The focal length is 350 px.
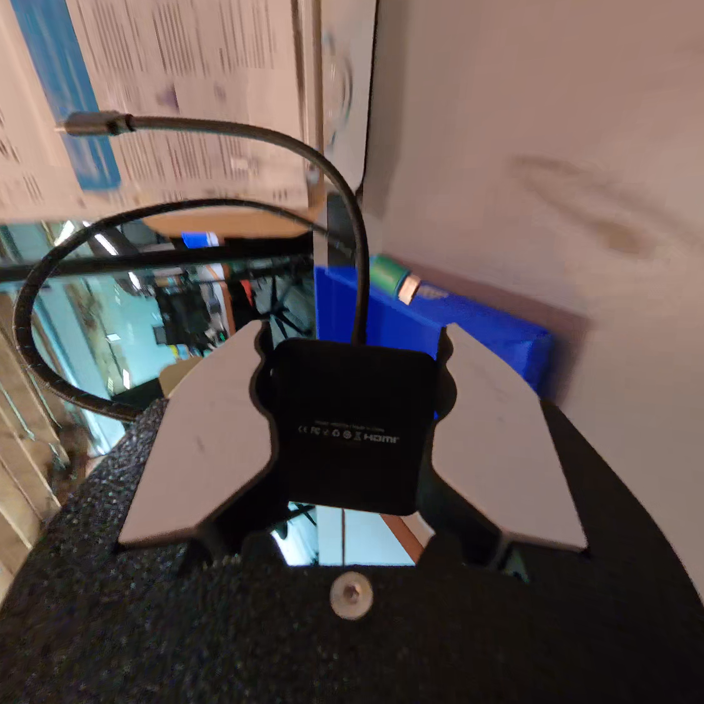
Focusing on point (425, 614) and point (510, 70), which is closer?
point (425, 614)

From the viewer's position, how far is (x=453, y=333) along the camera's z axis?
116mm

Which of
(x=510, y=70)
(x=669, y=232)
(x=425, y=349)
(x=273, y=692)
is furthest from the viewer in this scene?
(x=425, y=349)

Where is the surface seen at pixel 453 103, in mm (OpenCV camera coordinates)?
(100, -242, 344)

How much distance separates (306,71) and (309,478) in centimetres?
40.8

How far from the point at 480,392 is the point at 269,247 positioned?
0.876m

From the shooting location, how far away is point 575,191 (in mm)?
268

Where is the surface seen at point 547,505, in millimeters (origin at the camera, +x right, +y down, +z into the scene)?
(36, 29, 64)

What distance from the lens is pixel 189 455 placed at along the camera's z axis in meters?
0.074

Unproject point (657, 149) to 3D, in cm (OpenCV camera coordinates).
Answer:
(19.4, -12.8, 22.1)

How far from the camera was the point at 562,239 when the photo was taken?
284 millimetres

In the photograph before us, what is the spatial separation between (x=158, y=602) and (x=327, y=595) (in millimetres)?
24

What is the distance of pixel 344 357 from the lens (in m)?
0.124

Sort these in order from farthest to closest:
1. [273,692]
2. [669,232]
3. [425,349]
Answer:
1. [425,349]
2. [669,232]
3. [273,692]

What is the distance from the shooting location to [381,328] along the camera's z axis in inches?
21.60

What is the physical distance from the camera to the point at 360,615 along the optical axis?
0.049 m

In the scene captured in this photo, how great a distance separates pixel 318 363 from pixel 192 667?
8.9 cm

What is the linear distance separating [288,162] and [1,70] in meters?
0.303

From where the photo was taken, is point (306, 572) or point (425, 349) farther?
point (425, 349)

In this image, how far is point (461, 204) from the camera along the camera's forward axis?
0.364 meters

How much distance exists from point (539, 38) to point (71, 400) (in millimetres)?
383

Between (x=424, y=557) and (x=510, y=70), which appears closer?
(x=424, y=557)

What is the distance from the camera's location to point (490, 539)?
0.062 metres
